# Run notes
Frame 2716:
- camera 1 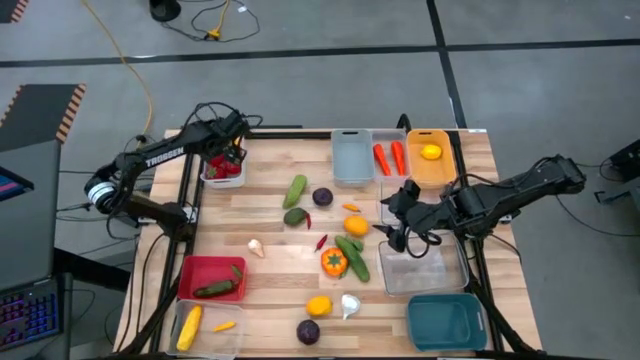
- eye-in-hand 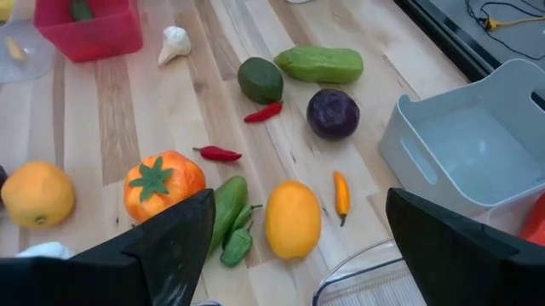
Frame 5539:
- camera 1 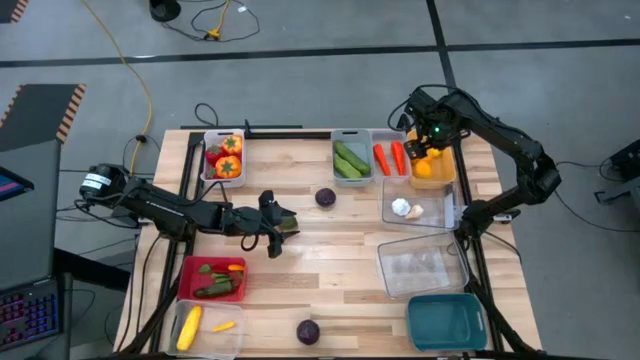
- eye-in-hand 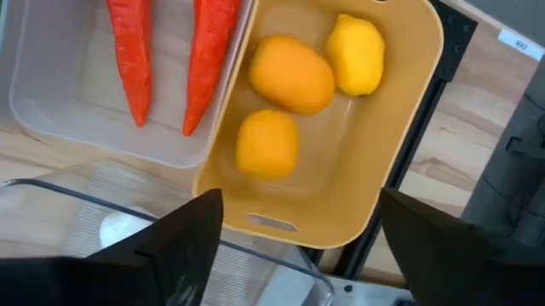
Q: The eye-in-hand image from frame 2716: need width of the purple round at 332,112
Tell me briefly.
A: Just about 6.3 cm.
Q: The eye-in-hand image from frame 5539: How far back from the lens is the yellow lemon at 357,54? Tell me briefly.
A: 22.9 cm, roughly.
